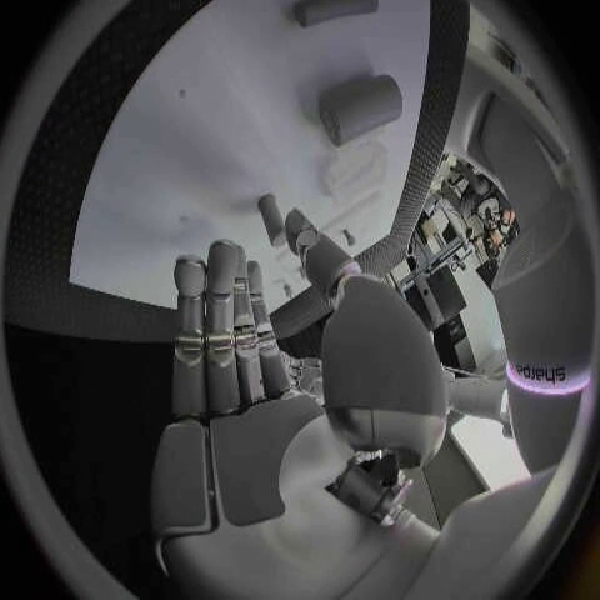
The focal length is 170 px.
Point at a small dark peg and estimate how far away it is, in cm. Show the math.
Pixel: (270, 216)
Opposite edges: (263, 195), (282, 247)
Size in pixels = sqrt((282 - 263)**2 + (247 - 195)**2) = 55 px
True size ~ 4.2 cm
Depth = focal length * true size / size in pixels = 170 * 4.2 / 55 = 13.0 cm
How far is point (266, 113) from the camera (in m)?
0.09
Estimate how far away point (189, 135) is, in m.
0.07
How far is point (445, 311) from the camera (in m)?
1.02
